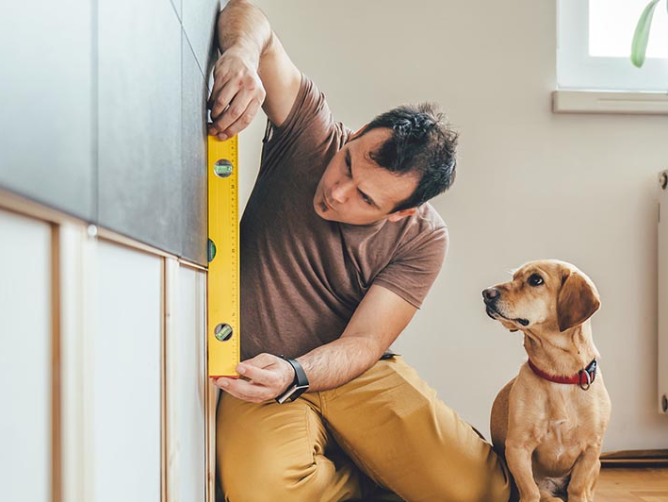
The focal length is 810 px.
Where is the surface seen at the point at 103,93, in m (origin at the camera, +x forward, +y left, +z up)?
(0.51, 0.14, 0.10)

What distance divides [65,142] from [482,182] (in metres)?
1.89

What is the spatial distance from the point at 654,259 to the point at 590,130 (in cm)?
41

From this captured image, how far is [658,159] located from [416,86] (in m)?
0.73

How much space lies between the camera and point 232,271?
4.47 feet

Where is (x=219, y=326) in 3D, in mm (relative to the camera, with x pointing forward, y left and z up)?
(1341, 186, -124)

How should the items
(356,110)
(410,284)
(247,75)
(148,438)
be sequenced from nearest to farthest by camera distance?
(148,438) < (247,75) < (410,284) < (356,110)

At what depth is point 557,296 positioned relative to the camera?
159cm

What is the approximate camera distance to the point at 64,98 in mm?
419

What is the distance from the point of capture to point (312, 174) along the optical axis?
1583 mm

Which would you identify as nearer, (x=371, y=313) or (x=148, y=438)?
(x=148, y=438)

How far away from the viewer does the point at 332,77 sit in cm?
220

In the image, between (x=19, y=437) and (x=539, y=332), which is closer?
(x=19, y=437)

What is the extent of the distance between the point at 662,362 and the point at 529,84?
2.83ft

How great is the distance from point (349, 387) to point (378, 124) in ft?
1.68

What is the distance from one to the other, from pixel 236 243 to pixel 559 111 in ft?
4.03

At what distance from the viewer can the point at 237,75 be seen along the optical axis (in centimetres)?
114

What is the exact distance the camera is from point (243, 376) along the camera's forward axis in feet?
4.27

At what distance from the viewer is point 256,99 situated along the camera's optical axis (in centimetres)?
118

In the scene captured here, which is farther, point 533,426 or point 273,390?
point 533,426

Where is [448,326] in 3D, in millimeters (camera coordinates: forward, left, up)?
(2205, -317, -209)

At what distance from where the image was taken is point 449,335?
2206mm

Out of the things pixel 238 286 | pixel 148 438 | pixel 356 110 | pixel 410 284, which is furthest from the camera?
pixel 356 110
